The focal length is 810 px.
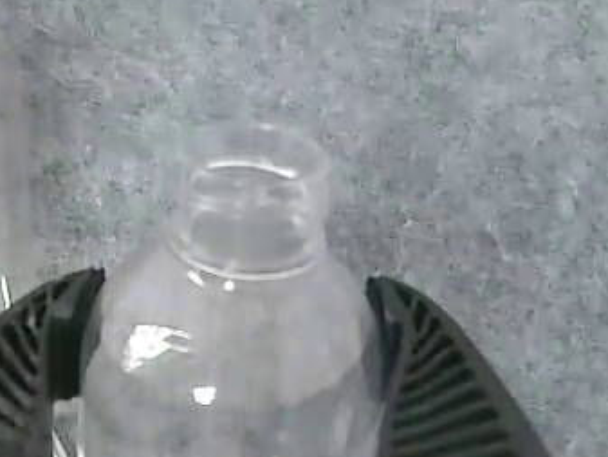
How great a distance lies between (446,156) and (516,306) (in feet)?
0.170

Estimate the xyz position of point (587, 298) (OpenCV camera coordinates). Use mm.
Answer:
(84, 21, 254)

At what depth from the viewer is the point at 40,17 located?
270 mm

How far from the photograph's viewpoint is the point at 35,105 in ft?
0.844

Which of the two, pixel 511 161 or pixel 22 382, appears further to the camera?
pixel 511 161

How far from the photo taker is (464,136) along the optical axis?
0.271 metres

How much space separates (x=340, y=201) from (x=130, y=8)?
10.1 cm

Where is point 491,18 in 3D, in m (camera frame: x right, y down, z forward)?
(0.066, -0.074, 0.290)

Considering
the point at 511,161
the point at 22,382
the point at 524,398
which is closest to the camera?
the point at 22,382

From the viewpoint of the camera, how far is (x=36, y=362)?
10.7cm

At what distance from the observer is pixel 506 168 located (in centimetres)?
26.8

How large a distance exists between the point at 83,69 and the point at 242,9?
60 mm

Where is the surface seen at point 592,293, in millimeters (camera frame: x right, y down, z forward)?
(86, 19, 255)

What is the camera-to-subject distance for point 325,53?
27.7cm

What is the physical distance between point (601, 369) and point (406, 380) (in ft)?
0.510

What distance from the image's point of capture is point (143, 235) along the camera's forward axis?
0.803ft

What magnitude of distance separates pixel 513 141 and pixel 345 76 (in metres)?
0.059

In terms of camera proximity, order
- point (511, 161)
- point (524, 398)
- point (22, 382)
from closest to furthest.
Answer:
point (22, 382), point (524, 398), point (511, 161)

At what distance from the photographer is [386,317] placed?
0.402ft

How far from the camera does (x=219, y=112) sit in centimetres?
26.4

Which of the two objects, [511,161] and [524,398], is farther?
[511,161]

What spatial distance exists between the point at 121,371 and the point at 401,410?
0.130ft

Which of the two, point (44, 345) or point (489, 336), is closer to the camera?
point (44, 345)
